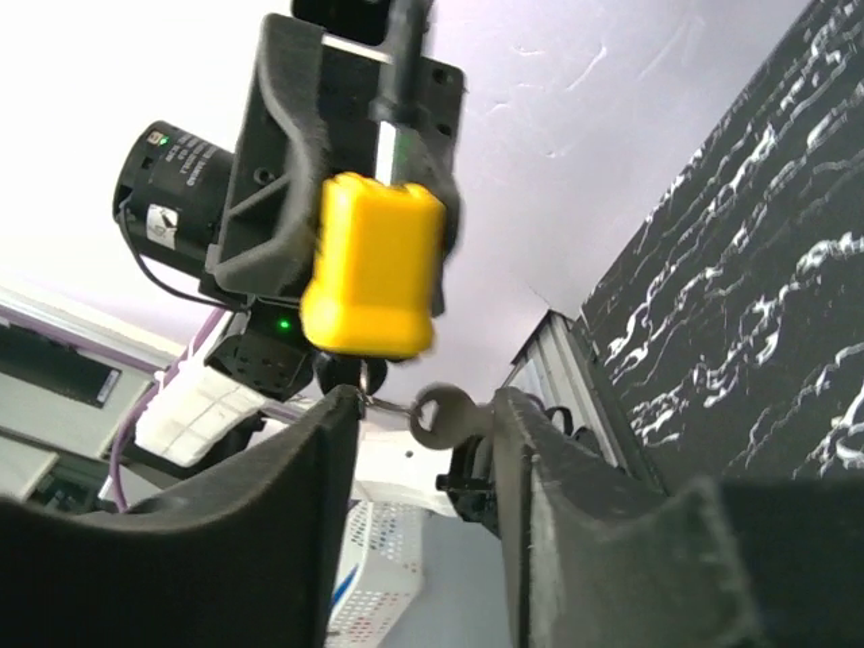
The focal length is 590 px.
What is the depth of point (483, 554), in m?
0.673
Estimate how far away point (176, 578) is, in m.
0.058
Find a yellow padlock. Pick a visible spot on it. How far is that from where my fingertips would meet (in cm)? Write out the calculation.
Where the fingertips would meet: at (423, 399), depth ≈ 14.9 cm
Yellow padlock: at (363, 309), depth ≈ 12.3 cm
Forward = object depth − fingertip depth = 12.3 − 14.9 = -2.6 cm
Right of the fingertips ≈ -1.1 cm
Down from the fingertips ≈ -2.2 cm
Distance = √(forward² + right² + down²) = √((-2.6)² + (-1.1)² + (-2.2)²) = 3.6 cm
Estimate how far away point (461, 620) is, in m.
0.655
